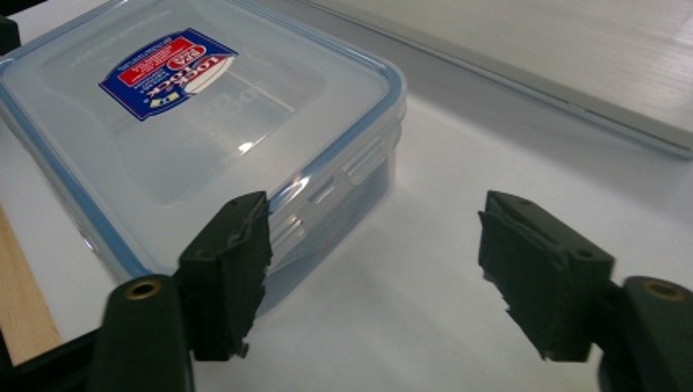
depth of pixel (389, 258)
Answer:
Approximately 0.173 m.
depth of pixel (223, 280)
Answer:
Approximately 0.068 m.
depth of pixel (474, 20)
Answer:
Approximately 0.244 m.
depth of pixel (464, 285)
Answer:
Approximately 0.161 m.
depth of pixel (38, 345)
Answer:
Approximately 0.182 m.
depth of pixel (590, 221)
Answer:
Approximately 0.169 m.
